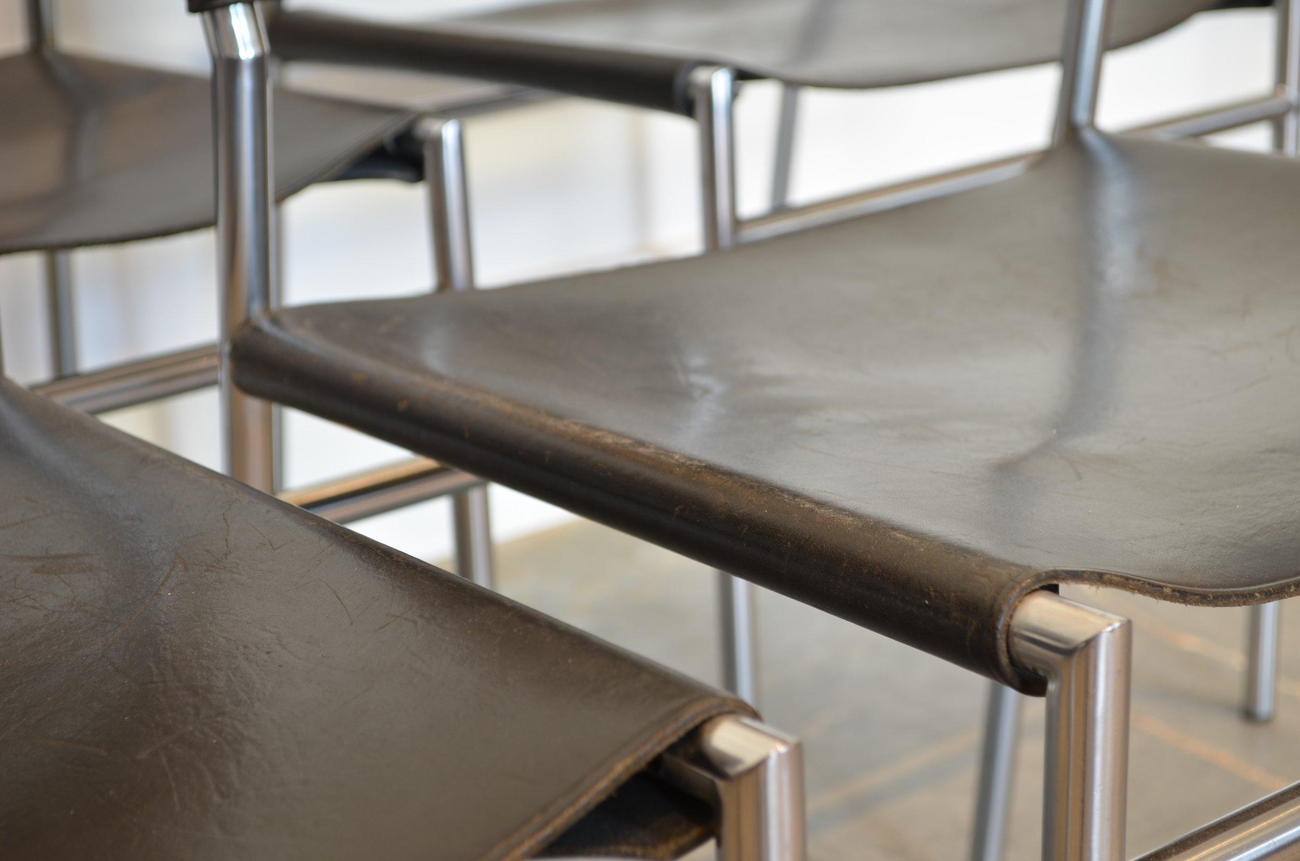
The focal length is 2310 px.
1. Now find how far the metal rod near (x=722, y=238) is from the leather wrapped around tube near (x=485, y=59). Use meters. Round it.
~0.2 metres
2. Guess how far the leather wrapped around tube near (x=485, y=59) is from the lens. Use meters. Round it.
~1.4 metres
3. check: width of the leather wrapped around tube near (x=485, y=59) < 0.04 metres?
Yes
